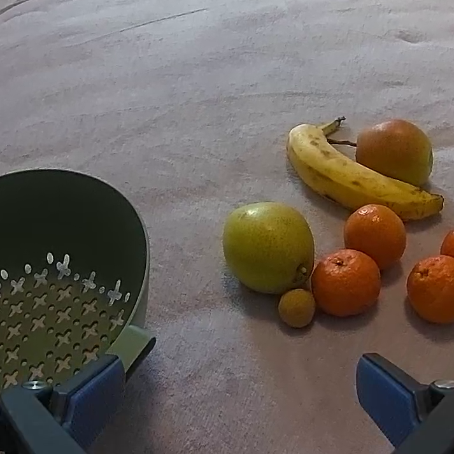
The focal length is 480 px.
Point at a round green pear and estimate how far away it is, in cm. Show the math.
Position in the image: (269, 246)
Edge pixels: (268, 202), (268, 294)
Span in the image = 294 - 202 = 92 px
Physical span ≈ 6.2 cm
Depth = focal length × physical span / span in the image = 480 × 6.2 / 92 = 32.3 cm
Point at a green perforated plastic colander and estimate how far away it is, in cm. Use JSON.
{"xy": [7, 283], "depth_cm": 34.4}
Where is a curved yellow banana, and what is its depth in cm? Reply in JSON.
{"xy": [355, 174], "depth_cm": 35.9}
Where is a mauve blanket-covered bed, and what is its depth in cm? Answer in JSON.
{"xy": [237, 34], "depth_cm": 62.1}
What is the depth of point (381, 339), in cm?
29.9
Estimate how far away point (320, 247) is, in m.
0.355
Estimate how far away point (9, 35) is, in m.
0.739
